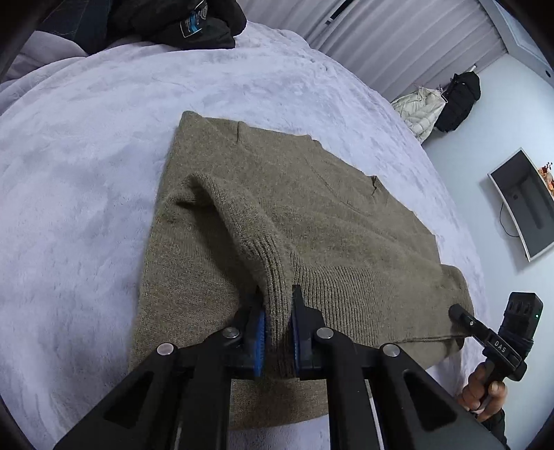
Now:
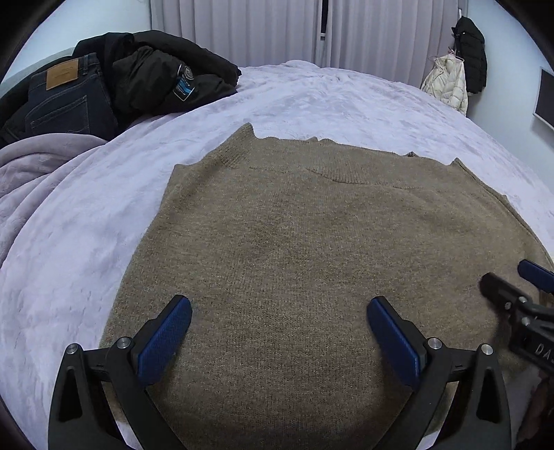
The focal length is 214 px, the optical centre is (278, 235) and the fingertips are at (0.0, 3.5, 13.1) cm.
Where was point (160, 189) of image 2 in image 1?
[158, 140]
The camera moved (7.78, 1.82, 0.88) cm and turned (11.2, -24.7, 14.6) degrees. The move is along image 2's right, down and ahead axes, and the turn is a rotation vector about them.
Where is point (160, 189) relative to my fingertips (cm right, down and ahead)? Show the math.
In image 1: (158, 140)
Lens distortion: noticeable, but triangulation still works here
With the camera's turn undone = (158, 140) rotated by (-11.2, 24.7, -14.6) degrees = (252, 212)
Shift in x = 252 - 160 = 92 px
Pixels from centre = 252 - 278 = -26 px
Depth = (focal length * move right - pixels from centre * move ahead) / shift = (214 * 7.78 - (-26) * 0.88) / 92 = (1664.92 - (-22.88)) / 92 = 1687.8 / 92 = 18.3 cm
Right of the camera ~ -11.6 cm
Down from the camera ~ -4.6 cm
From the fingertips = (right, down, depth) - fingertips = (-11.6, -4.6, 18.3) - (0.0, 3.5, 13.1) = (-11.6, -8.1, 5.2) cm
Between the fingers? no
